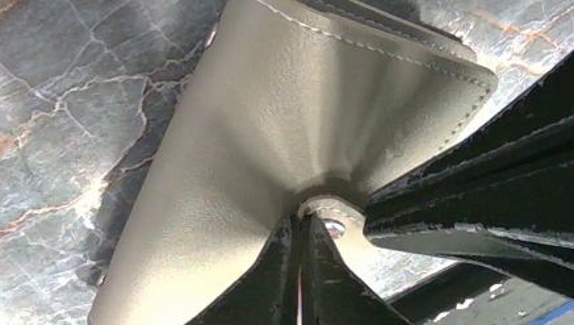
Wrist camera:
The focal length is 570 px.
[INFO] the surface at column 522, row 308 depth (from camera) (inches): 11
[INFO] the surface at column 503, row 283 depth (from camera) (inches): 10
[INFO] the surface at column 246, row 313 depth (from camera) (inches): 3
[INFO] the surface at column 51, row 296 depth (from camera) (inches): 6
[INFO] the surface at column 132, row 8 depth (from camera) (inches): 5
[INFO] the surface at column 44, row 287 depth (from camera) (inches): 6
